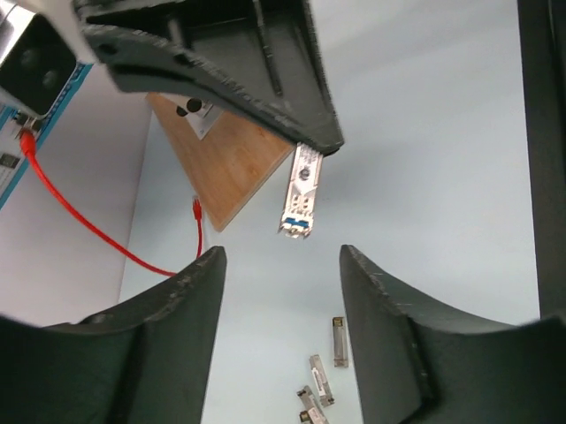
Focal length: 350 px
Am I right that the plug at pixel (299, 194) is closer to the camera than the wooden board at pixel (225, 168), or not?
Yep.

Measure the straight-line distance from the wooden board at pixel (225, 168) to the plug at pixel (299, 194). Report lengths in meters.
I get 0.424 meters.

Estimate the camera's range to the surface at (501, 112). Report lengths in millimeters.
That's 361 millimeters.

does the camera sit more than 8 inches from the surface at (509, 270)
Yep.

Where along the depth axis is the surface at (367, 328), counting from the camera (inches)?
Looks like 4.1 inches.

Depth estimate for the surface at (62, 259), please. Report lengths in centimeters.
Somewhere near 62.0 centimeters.

